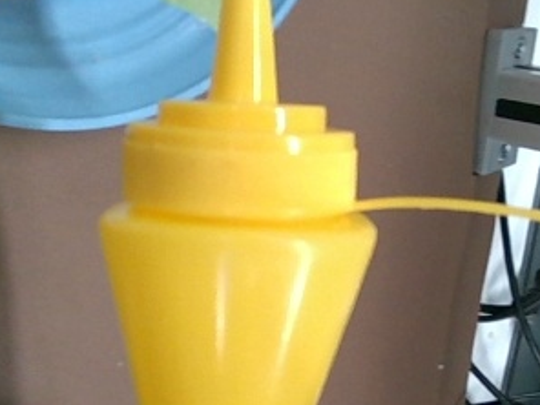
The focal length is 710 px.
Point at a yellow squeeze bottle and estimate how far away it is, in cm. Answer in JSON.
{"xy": [236, 243], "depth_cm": 9.5}
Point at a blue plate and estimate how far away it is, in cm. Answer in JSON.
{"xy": [83, 55], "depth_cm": 20.0}
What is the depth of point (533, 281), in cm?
52.3
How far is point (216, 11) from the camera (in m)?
0.154
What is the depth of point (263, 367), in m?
0.101
